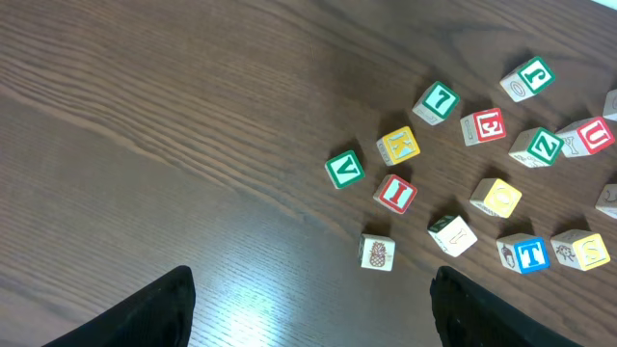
(1) Which side of the photo, bottom or top, should a crop start from so that the cube at pixel column 530, row 78 disappears before the block at pixel column 581, row 253?
Solution: top
(2) A person stands in front of the camera, facing it. Which of their hands, left or right, is farther from the block at pixel column 581, row 253?
Solution: right
(3) Does dragging the block at pixel column 581, row 253 rightward take it away from the middle of the image?
Solution: yes
